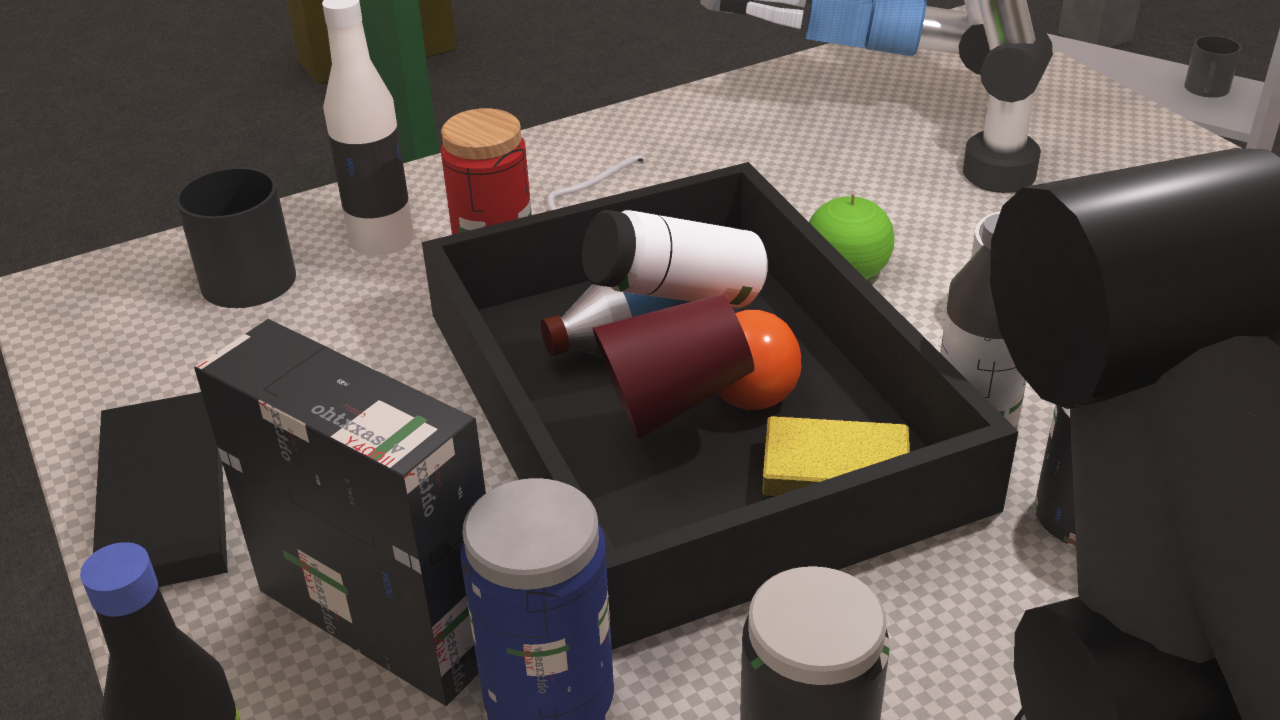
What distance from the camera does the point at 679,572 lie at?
2.766 feet

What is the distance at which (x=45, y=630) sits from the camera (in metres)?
1.89

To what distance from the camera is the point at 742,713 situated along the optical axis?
0.77 metres

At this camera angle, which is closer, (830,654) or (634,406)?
(830,654)

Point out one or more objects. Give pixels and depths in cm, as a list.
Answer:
- bottle (364, 139): 115.4 cm
- mug (238, 242): 112.9 cm

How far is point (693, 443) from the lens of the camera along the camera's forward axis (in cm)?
100.9

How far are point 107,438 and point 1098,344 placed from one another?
733 mm

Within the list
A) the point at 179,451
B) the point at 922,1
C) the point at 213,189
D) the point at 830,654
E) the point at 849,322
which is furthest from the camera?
the point at 922,1

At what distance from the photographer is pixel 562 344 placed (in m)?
1.06

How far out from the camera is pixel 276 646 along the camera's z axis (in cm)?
87.0

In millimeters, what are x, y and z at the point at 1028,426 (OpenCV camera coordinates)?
(294, 50, 1018)

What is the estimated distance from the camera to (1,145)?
301.4 cm

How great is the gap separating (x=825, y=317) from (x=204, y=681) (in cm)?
60.6

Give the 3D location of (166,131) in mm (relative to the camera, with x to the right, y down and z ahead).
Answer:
(-1072, -517, 3045)

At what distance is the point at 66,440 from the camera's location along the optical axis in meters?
1.04

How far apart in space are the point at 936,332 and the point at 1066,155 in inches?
13.25

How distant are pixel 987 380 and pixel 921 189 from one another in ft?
1.26

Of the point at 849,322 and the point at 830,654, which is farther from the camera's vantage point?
the point at 849,322
